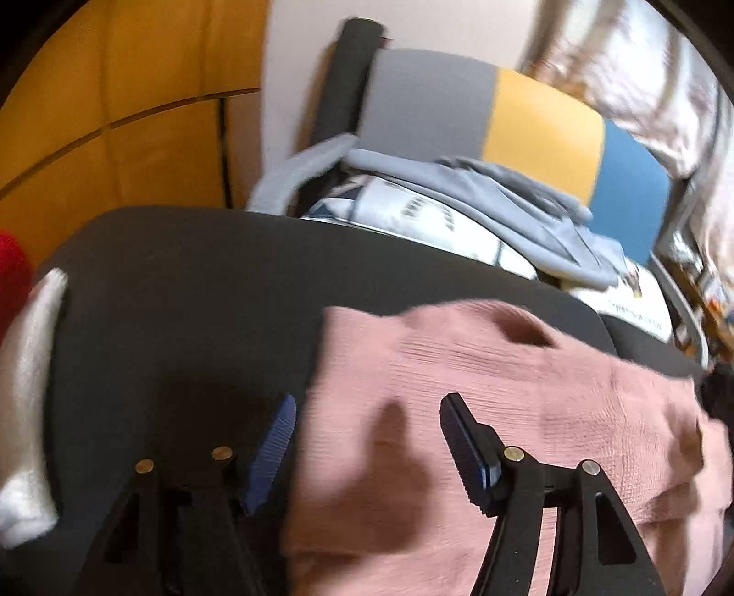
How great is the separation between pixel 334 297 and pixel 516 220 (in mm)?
540

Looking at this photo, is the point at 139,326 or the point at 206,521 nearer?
the point at 206,521

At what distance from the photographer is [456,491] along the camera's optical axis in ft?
0.353

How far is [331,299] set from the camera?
23.0 centimetres

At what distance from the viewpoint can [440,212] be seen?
0.567 meters

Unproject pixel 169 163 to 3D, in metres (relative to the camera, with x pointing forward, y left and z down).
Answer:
(0.590, 0.585, -0.469)

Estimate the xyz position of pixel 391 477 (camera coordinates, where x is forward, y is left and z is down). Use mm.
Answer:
(112, -12, 70)

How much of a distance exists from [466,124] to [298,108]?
0.720 metres

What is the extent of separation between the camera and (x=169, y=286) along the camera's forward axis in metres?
0.219

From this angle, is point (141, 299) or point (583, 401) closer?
point (583, 401)

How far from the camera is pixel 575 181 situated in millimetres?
604

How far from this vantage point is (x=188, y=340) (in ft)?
0.601

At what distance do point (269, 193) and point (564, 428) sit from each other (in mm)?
529

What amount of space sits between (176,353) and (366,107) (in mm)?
859

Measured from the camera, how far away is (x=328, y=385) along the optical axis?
0.143 metres

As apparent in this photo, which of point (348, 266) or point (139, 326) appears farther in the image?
point (348, 266)

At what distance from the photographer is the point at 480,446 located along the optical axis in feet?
0.249
